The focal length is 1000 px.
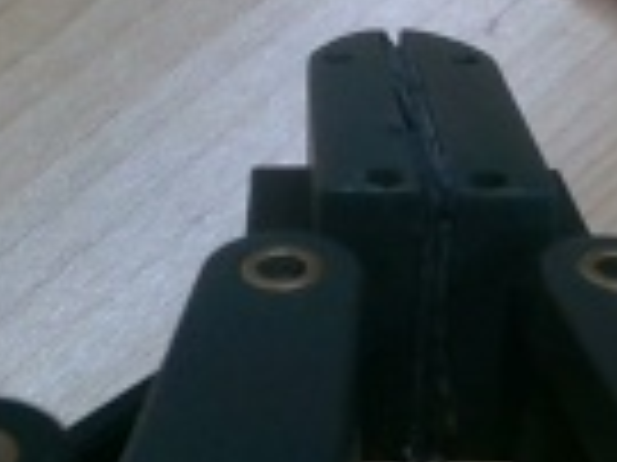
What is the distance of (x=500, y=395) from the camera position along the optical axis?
8.4 cm

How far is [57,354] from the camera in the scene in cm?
11.9

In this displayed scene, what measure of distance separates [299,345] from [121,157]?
0.216 feet

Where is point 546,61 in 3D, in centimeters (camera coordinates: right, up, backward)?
(3.3, 2.4, -13.6)

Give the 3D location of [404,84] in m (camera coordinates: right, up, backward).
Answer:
(0.010, 0.015, -0.099)

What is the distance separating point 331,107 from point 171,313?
40 millimetres

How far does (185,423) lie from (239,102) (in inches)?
2.95

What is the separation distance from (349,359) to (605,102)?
8.3 cm

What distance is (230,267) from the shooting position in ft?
0.249

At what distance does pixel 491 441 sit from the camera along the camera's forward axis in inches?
3.34

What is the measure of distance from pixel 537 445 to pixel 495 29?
73 millimetres

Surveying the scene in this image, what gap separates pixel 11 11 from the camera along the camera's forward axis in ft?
0.433

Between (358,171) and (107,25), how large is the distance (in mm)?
62

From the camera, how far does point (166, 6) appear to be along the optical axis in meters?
0.134

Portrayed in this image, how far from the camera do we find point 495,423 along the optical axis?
85mm

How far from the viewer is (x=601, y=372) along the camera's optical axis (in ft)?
0.214

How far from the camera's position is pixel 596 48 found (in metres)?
0.138

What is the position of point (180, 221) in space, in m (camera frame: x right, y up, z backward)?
(-0.016, 0.001, -0.125)

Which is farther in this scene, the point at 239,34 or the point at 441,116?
the point at 239,34
